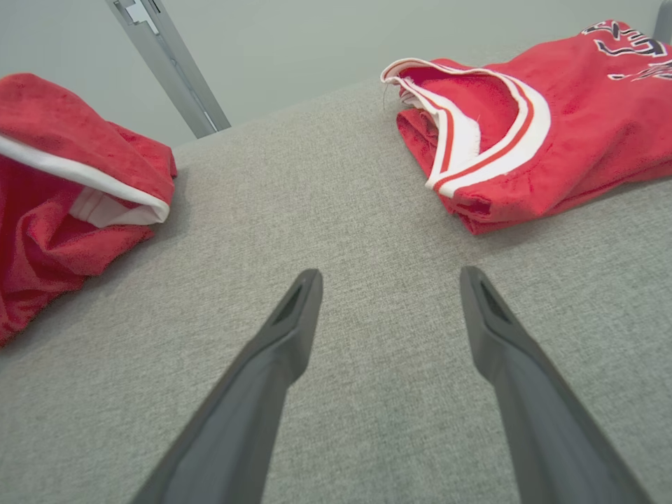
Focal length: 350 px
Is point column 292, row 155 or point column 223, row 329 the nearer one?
point column 223, row 329

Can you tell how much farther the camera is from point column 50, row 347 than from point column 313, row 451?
about 0.080 m

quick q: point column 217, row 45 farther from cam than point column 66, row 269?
yes

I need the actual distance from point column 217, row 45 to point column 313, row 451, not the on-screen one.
about 0.691 m

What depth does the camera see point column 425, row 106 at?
about 0.207 m

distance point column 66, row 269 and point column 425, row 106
about 0.239 m

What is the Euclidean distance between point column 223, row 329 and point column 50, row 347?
about 0.114 m

